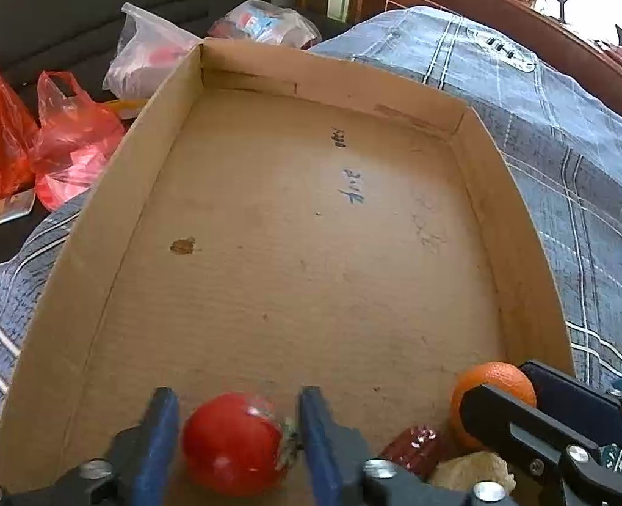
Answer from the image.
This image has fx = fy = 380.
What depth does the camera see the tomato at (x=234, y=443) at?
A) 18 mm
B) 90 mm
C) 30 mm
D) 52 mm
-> B) 90 mm
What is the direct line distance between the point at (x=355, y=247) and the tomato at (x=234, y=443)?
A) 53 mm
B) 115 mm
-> B) 115 mm
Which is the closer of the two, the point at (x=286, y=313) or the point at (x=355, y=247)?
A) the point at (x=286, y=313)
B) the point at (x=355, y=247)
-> A) the point at (x=286, y=313)
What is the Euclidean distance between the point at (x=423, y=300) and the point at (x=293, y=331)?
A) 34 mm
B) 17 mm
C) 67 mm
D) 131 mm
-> C) 67 mm
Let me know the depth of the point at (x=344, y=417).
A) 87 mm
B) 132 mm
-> B) 132 mm
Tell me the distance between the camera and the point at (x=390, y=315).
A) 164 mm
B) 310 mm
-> A) 164 mm
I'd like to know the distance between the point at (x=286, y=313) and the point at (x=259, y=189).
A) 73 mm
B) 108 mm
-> A) 73 mm
